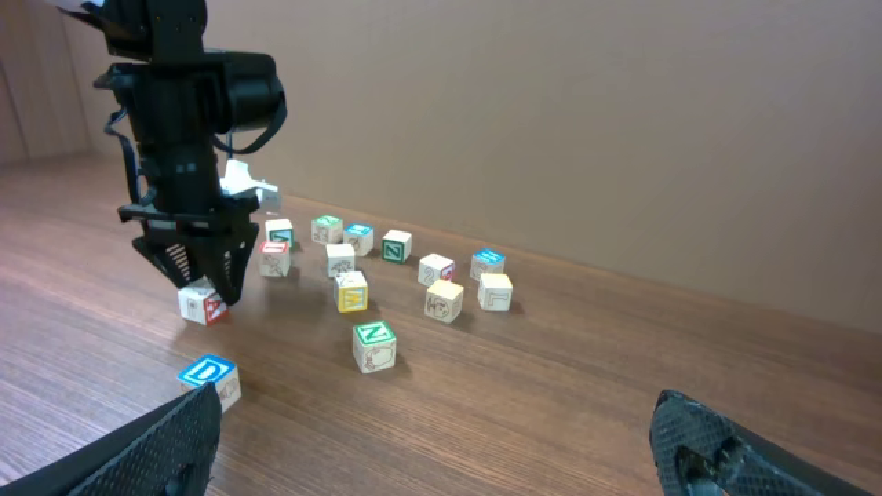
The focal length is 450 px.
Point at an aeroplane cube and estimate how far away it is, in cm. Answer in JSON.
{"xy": [212, 369], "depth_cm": 32.2}
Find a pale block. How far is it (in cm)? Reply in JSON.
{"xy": [445, 294], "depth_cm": 45.4}
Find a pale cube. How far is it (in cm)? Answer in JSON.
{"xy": [350, 283], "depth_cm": 45.4}
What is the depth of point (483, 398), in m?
0.363
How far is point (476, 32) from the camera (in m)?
0.564
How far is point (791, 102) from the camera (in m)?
0.468
